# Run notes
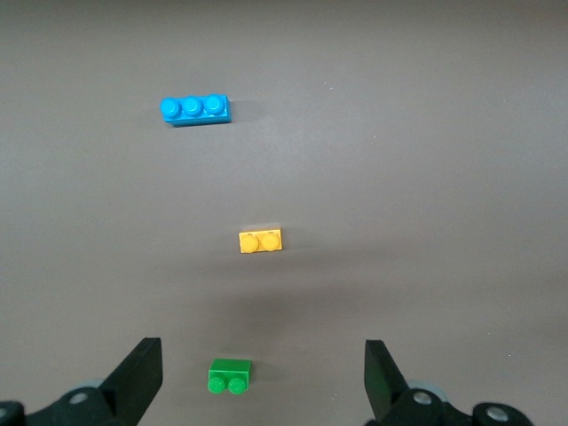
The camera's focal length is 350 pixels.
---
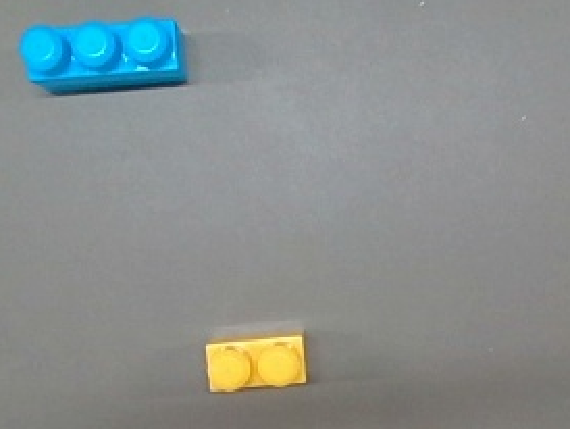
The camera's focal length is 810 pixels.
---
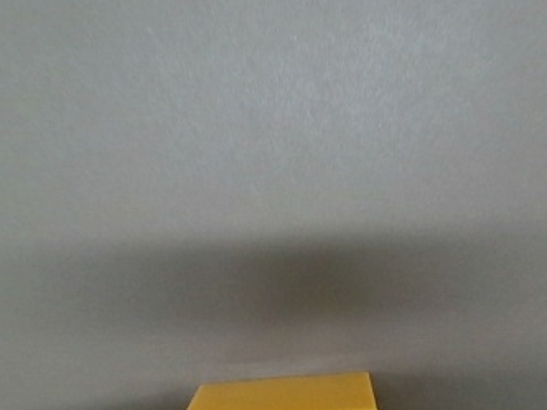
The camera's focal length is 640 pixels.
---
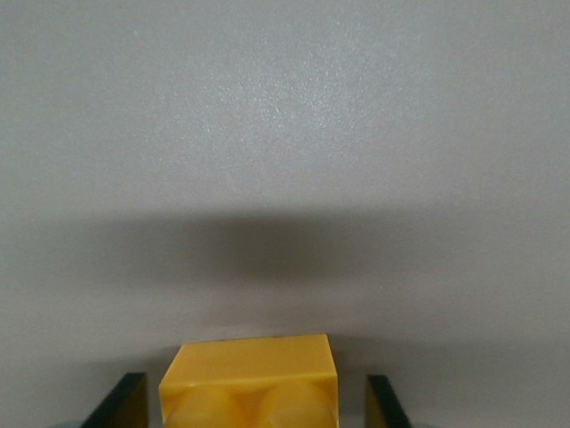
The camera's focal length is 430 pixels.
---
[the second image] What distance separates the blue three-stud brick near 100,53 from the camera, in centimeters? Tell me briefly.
50.5 cm from the camera.
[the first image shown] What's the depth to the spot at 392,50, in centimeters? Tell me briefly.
Somewhere near 52.5 cm.
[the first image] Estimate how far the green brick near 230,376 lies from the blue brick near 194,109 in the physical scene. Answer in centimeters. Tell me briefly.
Looks like 40.7 cm.
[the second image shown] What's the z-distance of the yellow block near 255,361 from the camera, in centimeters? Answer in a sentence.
The depth is 50.7 cm.
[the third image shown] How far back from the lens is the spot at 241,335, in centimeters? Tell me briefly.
Depth: 22.9 cm.
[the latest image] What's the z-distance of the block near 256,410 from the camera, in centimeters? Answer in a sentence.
It's 14.8 cm away.
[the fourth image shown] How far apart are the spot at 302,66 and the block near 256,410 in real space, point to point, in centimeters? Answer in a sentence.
It comes to 12.8 cm.
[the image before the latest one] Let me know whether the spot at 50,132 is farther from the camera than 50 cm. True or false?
False.
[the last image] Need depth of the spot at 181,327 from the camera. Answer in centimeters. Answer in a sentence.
I'd estimate 17.8 cm.
